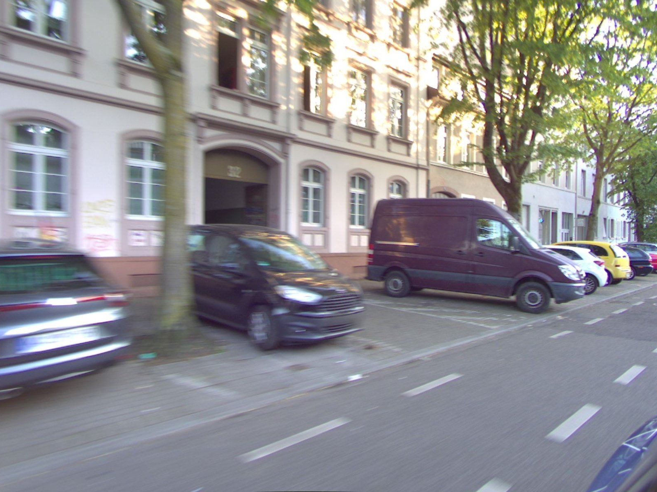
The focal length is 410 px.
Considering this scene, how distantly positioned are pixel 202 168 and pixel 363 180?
6.51 m

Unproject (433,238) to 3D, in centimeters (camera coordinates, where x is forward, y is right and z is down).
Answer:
(1056, 267, -18)

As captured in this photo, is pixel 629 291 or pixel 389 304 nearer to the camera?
pixel 389 304

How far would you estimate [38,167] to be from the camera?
8.28 meters

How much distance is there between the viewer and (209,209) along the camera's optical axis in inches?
626

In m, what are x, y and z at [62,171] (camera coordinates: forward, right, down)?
(8.57, -5.79, -1.56)

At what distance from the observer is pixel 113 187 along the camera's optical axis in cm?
912

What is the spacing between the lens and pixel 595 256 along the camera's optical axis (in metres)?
13.1

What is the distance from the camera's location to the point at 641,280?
675 inches

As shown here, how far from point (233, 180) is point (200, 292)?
28.3 feet

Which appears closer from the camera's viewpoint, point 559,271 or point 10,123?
point 10,123

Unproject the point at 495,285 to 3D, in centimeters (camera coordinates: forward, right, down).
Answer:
(981, 391, 89)

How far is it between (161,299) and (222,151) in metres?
7.01

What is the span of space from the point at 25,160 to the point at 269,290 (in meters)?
6.93

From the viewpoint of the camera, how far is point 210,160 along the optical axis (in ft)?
37.3

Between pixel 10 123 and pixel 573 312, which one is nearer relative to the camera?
pixel 10 123

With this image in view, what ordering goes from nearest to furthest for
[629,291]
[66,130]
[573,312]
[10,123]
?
1. [10,123]
2. [66,130]
3. [573,312]
4. [629,291]

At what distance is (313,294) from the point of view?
550cm

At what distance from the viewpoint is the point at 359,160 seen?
48.1 feet

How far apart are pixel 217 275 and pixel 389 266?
20.2 feet

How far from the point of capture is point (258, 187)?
42.8 ft

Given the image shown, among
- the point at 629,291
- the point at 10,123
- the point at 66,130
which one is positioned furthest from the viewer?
the point at 629,291

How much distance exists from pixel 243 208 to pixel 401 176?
6.47 m
